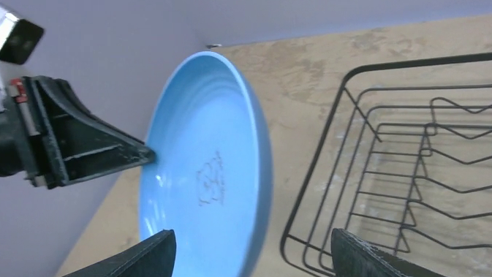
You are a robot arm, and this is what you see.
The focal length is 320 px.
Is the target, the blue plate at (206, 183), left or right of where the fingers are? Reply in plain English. The blue plate lies to the gripper's left.
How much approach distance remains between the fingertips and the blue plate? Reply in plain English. To be level with the blue plate, the gripper must still advance 9.4 centimeters.
